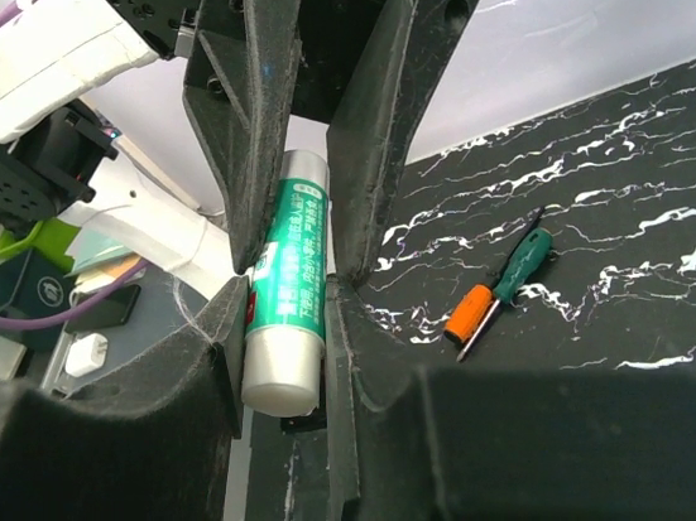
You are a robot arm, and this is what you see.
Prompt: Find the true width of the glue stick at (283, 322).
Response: Best guess: 0.017 m.

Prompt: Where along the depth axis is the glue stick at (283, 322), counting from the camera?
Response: Maybe 0.126 m.

